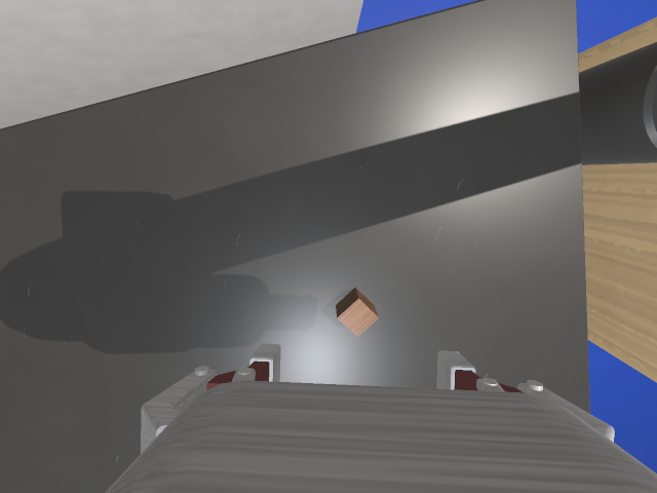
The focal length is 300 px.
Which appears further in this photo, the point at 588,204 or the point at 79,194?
the point at 588,204

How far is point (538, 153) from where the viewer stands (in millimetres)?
226

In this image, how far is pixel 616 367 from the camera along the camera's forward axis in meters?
1.293

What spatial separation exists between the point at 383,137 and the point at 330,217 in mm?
72

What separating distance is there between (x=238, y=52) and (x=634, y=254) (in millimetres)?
1065

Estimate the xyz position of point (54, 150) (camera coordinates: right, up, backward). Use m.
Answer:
(-0.203, 0.071, -0.219)

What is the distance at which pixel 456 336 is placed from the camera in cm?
26.2

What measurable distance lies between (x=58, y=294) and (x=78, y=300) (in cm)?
1.7

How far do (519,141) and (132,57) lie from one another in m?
0.932

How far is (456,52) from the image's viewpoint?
0.684ft

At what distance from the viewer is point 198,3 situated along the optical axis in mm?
619

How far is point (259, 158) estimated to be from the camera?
0.732ft

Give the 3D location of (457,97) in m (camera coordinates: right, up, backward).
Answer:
(0.094, 0.109, -0.215)

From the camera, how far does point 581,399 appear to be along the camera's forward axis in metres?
0.281

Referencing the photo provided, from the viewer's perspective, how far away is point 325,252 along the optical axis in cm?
24.1

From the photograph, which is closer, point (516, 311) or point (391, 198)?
point (391, 198)
